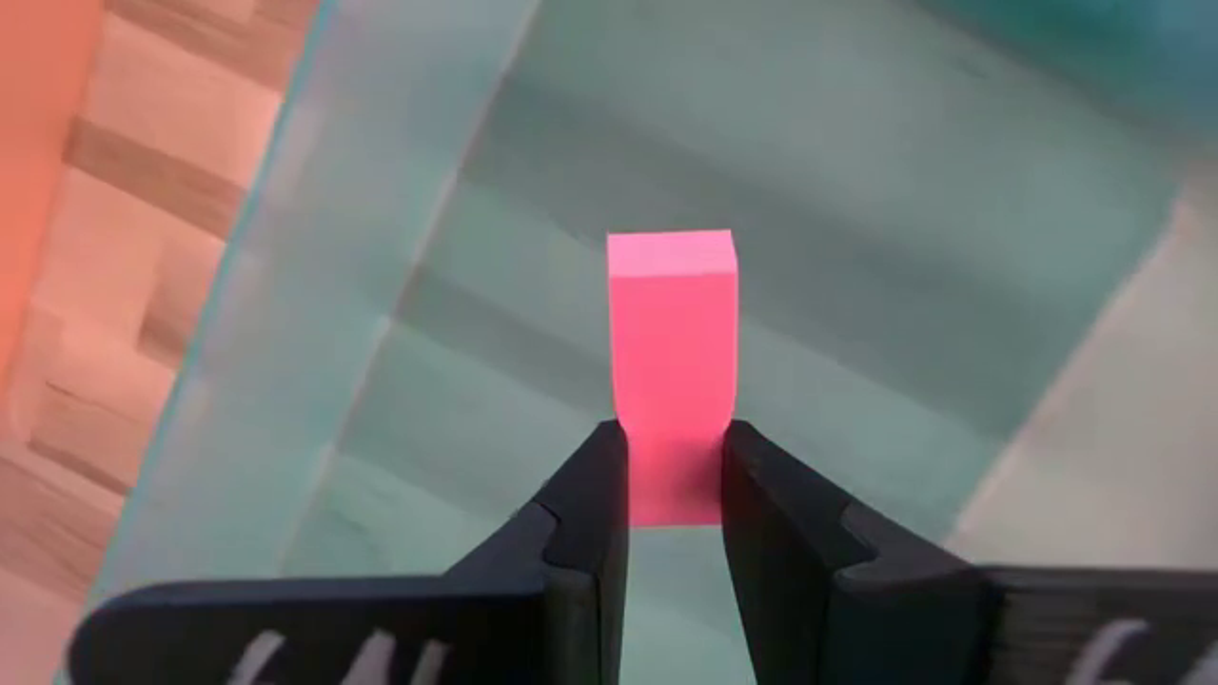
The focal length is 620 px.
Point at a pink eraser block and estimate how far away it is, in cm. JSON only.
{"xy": [670, 267], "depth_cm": 9.1}
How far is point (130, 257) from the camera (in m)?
0.179
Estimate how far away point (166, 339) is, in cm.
18.2
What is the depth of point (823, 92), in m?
0.155
